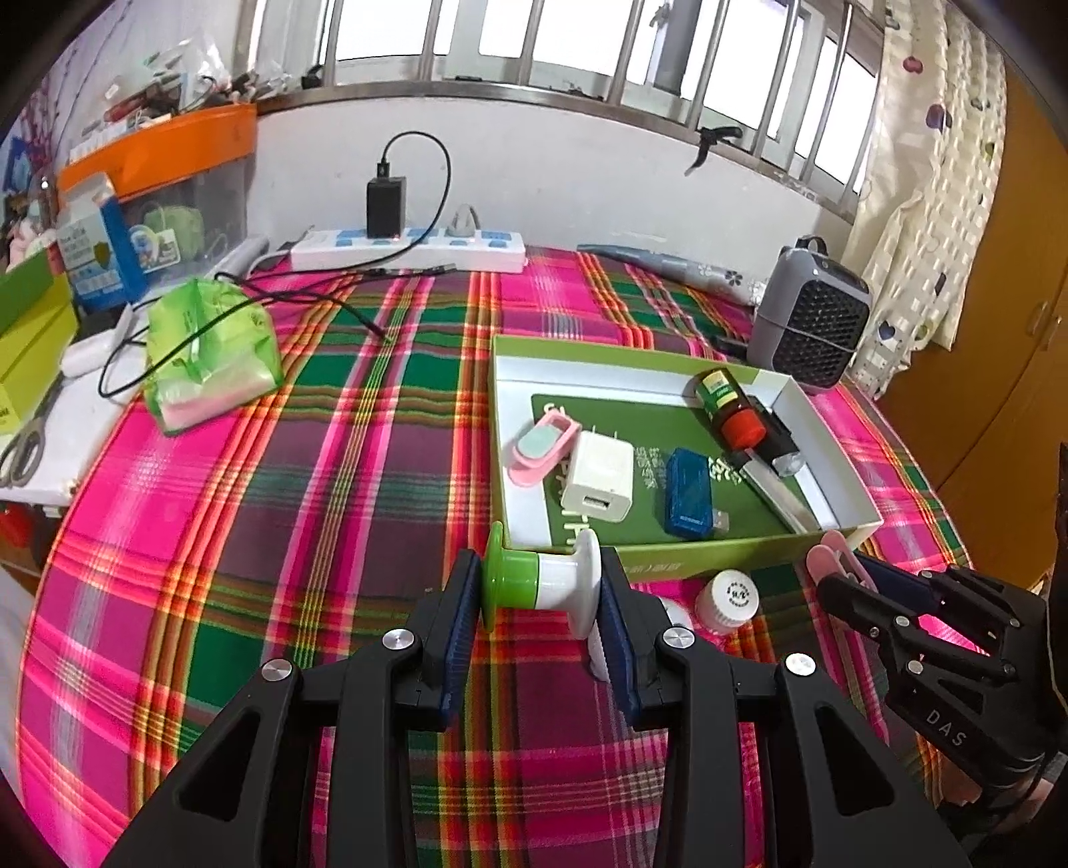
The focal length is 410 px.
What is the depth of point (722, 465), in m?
0.246
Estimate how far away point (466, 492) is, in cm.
20.2
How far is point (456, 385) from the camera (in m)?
0.255
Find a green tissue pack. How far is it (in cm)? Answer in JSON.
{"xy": [231, 366], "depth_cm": 19.1}
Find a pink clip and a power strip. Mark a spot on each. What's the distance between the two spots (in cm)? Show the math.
Pink clip: at (547, 444), depth: about 20.1 cm
Power strip: at (332, 248), depth: about 34.9 cm
Gap across the image: about 29.7 cm
Depth gap = 34.9 - 20.1 = 14.8 cm
Distance = sqrt(gap across the image^2 + depth gap^2) = sqrt(29.7^2 + 14.8^2) = 33.2 cm
